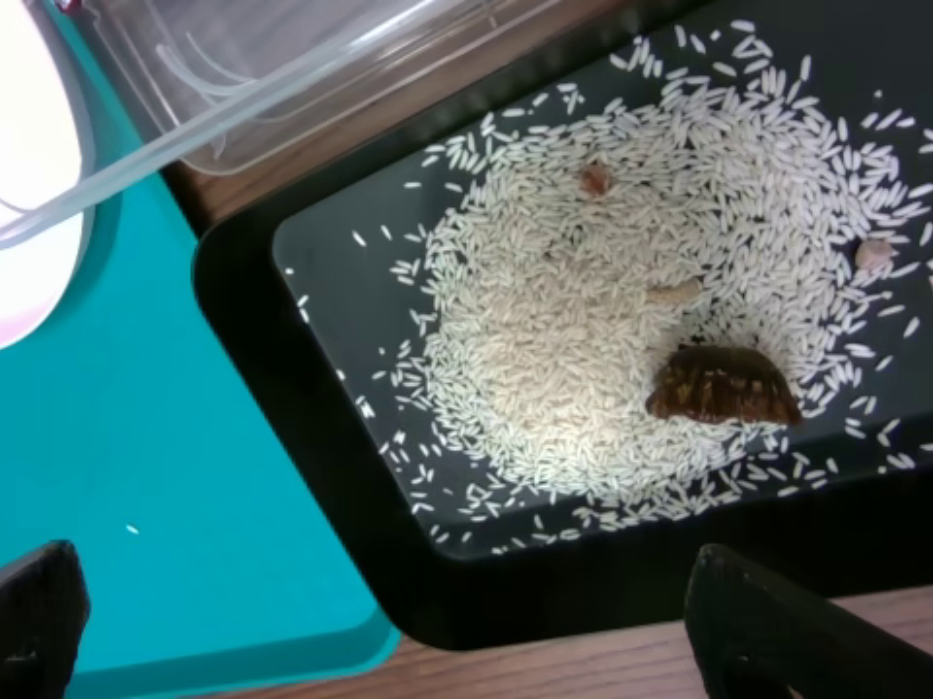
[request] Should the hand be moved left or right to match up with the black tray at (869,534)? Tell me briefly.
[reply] From what I can see, right.
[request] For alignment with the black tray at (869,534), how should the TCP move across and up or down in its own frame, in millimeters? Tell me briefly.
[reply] Move the gripper 163mm to the right and 74mm down.
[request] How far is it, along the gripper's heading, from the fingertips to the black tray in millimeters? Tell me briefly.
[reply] Roughly 95mm.
